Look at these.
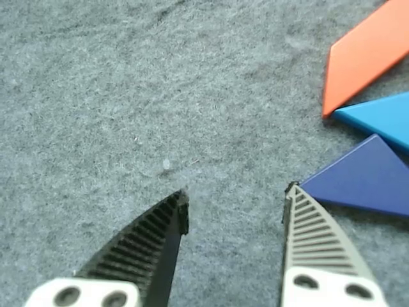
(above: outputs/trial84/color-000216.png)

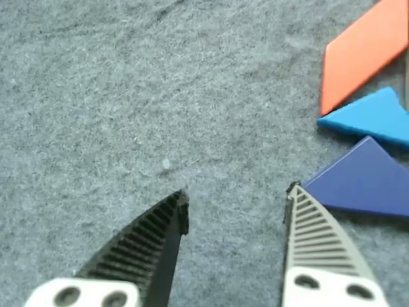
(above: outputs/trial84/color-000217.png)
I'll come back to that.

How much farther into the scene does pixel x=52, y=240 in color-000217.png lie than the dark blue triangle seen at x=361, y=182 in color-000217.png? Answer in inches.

Roughly 2 inches farther from the camera.

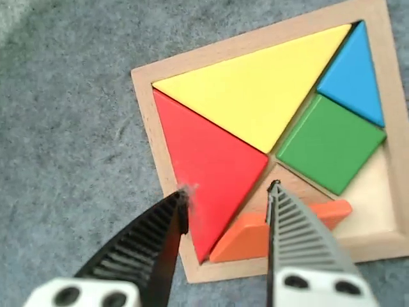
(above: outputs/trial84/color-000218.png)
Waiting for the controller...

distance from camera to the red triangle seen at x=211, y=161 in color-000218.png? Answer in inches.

That's 6 inches.

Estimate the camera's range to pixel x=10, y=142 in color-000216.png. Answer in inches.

Approximately 8 inches.

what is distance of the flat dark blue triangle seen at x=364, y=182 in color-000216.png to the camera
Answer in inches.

I'd say 5 inches.

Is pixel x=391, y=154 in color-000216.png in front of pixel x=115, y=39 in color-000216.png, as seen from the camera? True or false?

true

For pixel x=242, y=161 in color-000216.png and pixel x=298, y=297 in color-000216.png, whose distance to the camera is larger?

Pixel x=242, y=161 in color-000216.png is deeper.

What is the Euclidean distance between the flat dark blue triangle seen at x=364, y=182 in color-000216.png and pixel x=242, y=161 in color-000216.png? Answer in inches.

About 2 inches.

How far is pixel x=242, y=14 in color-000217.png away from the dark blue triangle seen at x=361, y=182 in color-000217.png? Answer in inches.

Around 4 inches, point to point.

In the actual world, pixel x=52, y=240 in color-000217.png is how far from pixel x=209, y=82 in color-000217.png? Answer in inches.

Straight line: 5 inches.

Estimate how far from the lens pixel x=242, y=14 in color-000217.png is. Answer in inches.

Somewhere near 6 inches.

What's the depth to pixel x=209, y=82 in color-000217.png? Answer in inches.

That's 6 inches.

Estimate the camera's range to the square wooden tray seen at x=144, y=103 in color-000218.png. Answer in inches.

Estimated at 6 inches.

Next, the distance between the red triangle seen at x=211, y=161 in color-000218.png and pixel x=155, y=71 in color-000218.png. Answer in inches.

approx 2 inches

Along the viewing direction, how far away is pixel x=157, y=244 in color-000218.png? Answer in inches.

It's about 4 inches away.

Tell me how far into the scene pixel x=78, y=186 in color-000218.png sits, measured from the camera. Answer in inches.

It's about 7 inches away.

